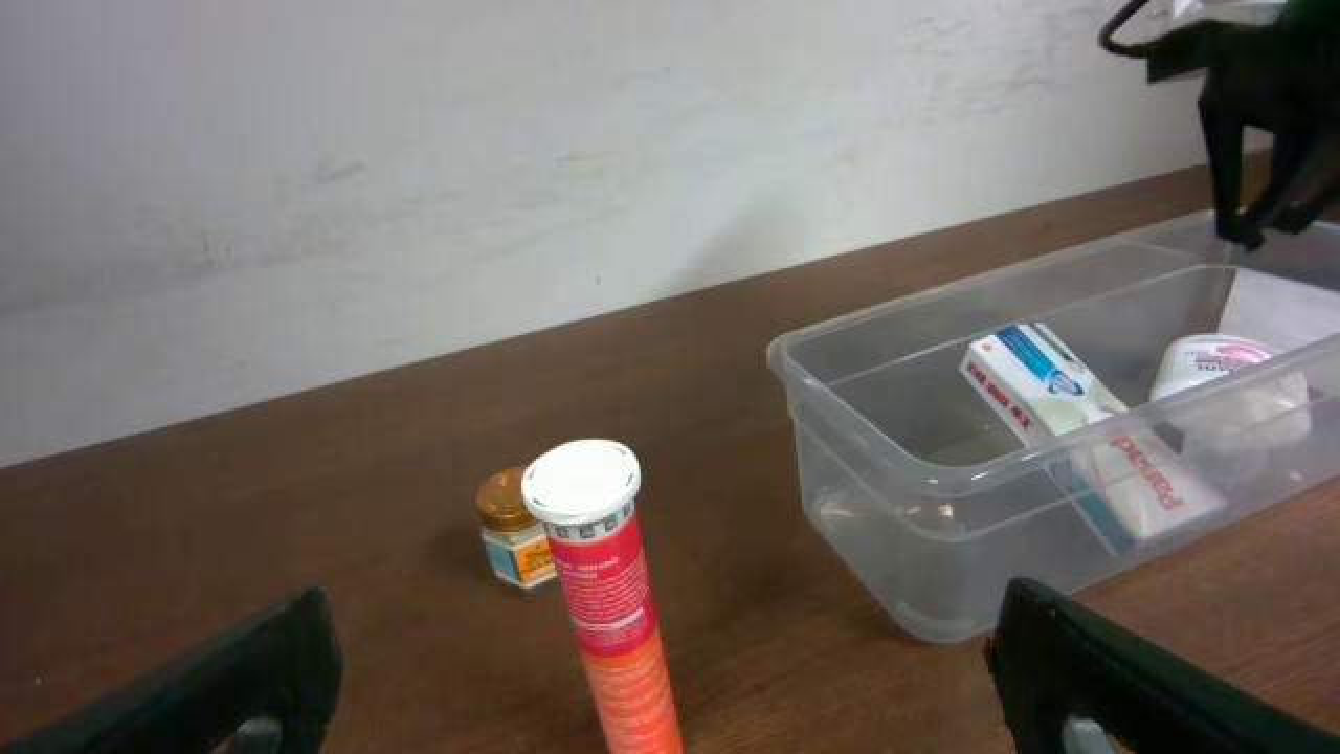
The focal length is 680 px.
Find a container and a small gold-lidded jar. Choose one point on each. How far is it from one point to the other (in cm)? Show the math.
Container: pixel (943, 512), depth ~ 24.4 cm
Small gold-lidded jar: pixel (509, 526), depth ~ 33.0 cm
Offset in the image plane ~ 17.8 cm
Depth offset = 33.0 - 24.4 = 8.6 cm
Distance = sqrt(offset in the image plane**2 + depth offset**2) = sqrt(17.8**2 + 8.6**2) = 19.8 cm
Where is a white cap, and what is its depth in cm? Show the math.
Pixel: (578, 482)
Edge pixels: (522, 482), (639, 482)
Size in the image = 639 - 522 = 117 px
True size ~ 3.3 cm
Distance from the camera = focal length * true size / size in the image = 680 * 3.3 / 117 = 19.2 cm
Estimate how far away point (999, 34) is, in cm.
65.6
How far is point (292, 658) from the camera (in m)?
0.084
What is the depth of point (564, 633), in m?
0.320
